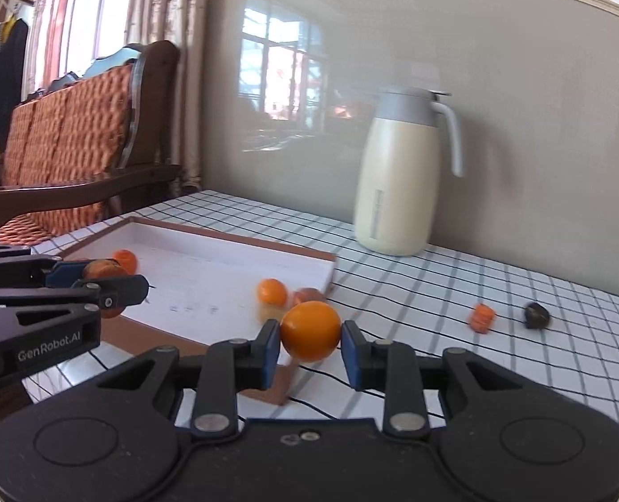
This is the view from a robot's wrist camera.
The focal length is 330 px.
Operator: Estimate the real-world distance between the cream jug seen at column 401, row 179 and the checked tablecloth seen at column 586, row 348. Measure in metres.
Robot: Approximately 0.372 m.
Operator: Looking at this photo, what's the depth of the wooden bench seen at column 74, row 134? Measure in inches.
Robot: Approximately 32.0 in.
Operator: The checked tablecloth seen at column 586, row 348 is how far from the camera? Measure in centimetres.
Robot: Approximately 30.7 cm.
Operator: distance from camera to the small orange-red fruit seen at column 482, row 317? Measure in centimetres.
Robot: Approximately 34.6 cm.
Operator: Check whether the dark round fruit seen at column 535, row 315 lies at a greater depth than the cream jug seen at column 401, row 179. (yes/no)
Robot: No.
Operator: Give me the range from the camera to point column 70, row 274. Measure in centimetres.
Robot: Approximately 15.8 cm.
